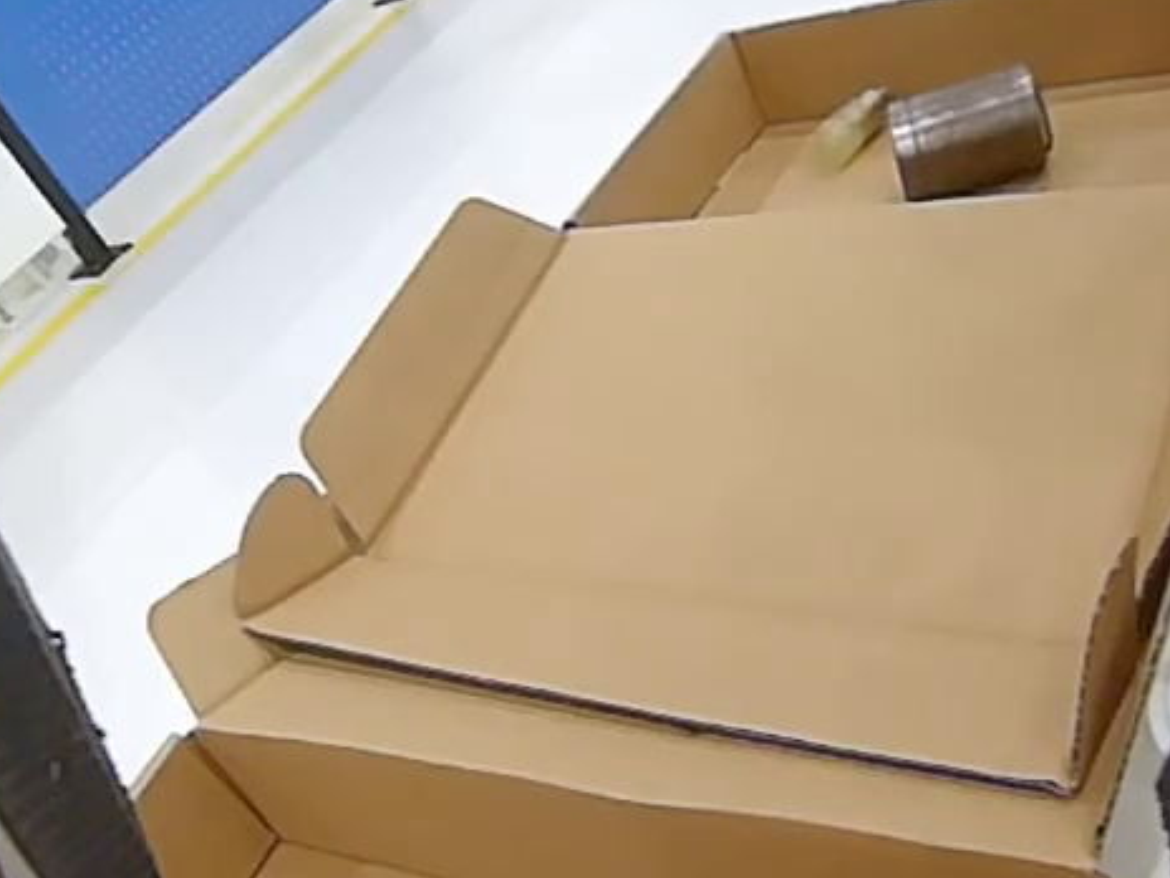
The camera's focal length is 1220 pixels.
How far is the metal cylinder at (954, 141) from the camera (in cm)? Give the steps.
Actual size ≈ 6.7 cm
Opposite edges: (897, 158), (1047, 114)
Size in pixels = √((1047 − 897)² + (158 − 114)²) = 156 px
Depth = focal length × actual size / size in pixels = 1220 × 6.7 / 156 = 52.4 cm
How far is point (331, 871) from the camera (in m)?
0.44
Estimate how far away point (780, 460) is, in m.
0.44
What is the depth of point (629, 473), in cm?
47.1
